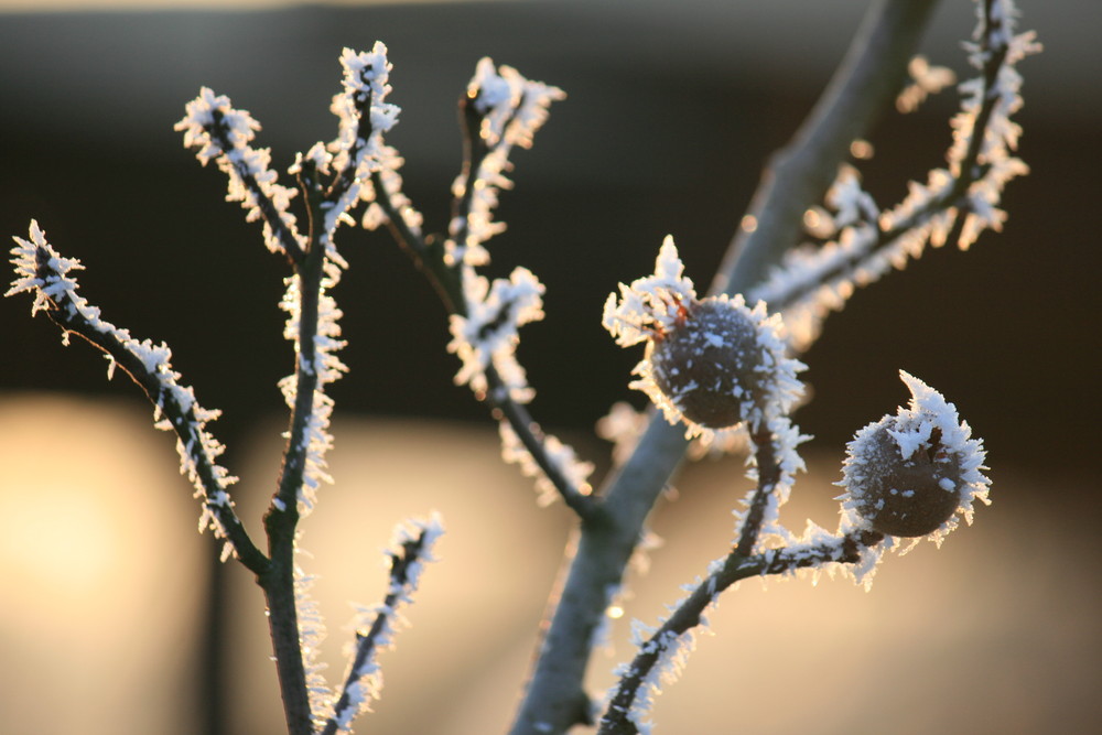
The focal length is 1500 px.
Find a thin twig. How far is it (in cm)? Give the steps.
Pixel: (494, 378)
Edge pixels: (375, 173), (583, 517)
Apparent size = √((583 - 375)² + (517 - 173)²) = 402 px
True size ≈ 3.9 cm
Distance from the camera = focal length · true size / apparent size = 1500 · 3.9 / 402 = 14.6 cm
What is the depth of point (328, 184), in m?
0.14
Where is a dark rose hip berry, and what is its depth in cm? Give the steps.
Pixel: (710, 364)
Edge pixels: (705, 300), (715, 428)
Apparent size = √((715 - 705)² + (428 - 300)²) = 128 px
True size ≈ 1.1 cm
Distance from the camera = focal length · true size / apparent size = 1500 · 1.1 / 128 = 12.9 cm
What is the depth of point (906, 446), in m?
0.13
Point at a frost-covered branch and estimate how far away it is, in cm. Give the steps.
Pixel: (474, 293)
Edge pixels: (481, 62), (543, 501)
Apparent size = √((543 - 481)² + (501 - 62)²) = 443 px
True size ≈ 4.3 cm
Distance from the camera = focal length · true size / apparent size = 1500 · 4.3 / 443 = 14.6 cm
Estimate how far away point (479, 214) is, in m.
0.15
